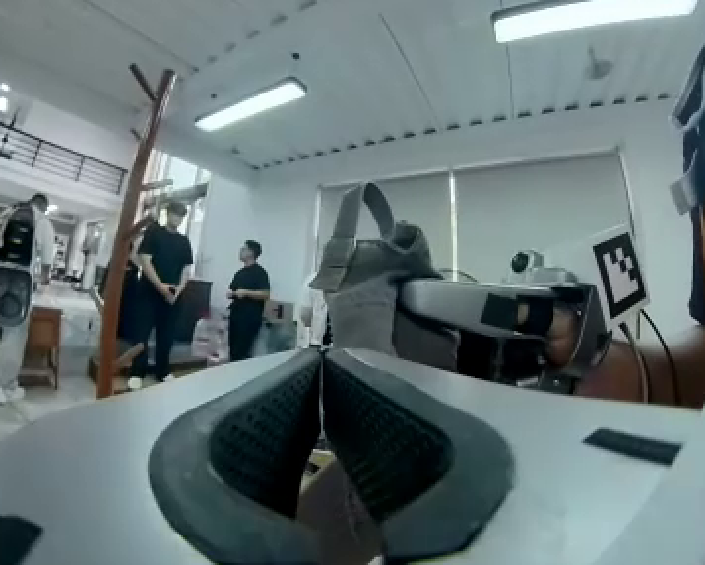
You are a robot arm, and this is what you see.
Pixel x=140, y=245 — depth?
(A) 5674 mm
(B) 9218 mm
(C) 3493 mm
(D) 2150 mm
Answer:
D
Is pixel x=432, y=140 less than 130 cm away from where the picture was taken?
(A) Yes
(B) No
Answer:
B
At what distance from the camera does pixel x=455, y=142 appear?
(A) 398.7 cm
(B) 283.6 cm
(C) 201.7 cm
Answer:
B
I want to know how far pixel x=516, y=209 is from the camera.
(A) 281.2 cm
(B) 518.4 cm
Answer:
A
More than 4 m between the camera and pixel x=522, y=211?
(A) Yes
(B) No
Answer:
B
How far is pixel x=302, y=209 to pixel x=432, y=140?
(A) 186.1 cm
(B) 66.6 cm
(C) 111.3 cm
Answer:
A
